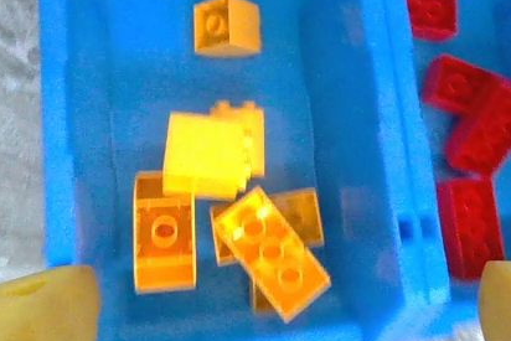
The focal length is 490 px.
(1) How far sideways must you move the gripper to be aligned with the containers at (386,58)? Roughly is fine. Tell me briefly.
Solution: 2 inches right or so.
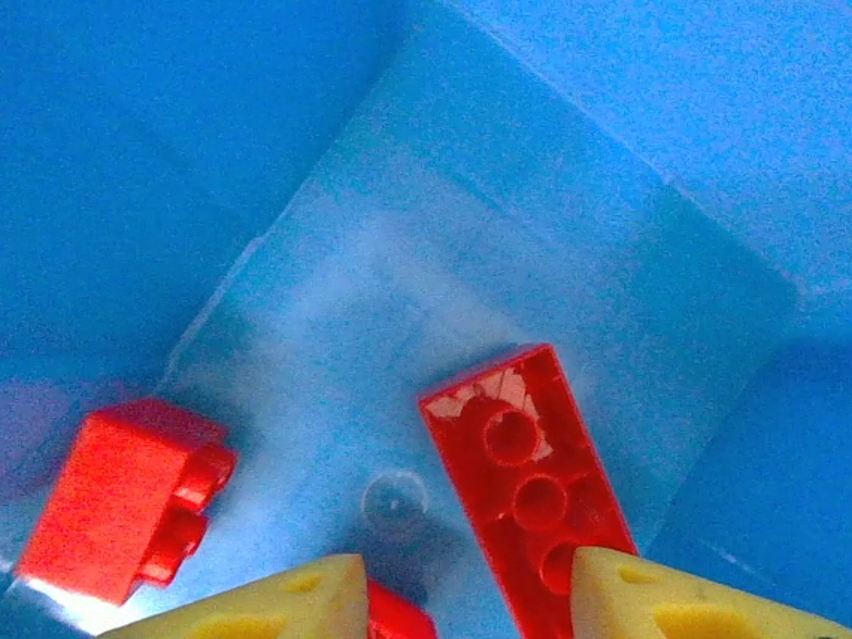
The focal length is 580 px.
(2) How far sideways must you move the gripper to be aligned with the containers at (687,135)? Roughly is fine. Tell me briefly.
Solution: 2 inches right or so.
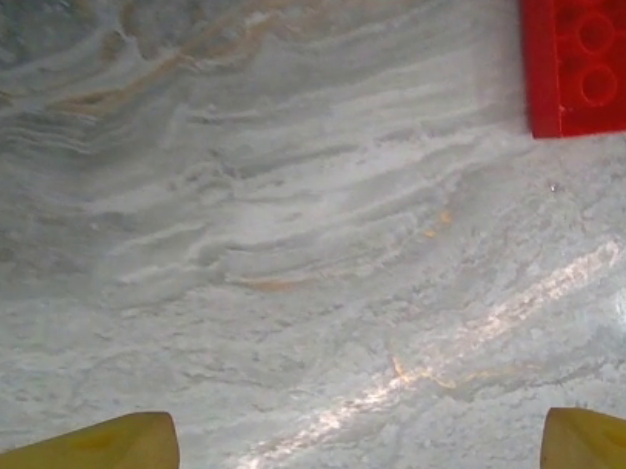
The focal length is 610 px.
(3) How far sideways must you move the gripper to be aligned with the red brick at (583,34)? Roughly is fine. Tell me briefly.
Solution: 3 inches right or so.
